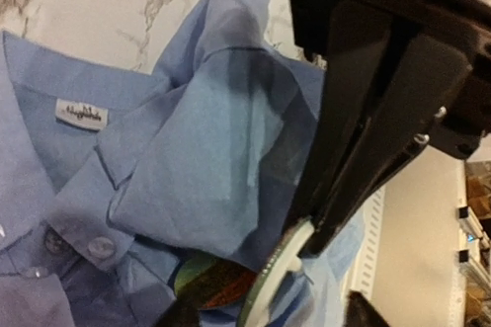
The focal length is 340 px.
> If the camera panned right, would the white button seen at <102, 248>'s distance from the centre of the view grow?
Yes
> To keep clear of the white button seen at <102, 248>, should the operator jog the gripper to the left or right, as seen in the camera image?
Right
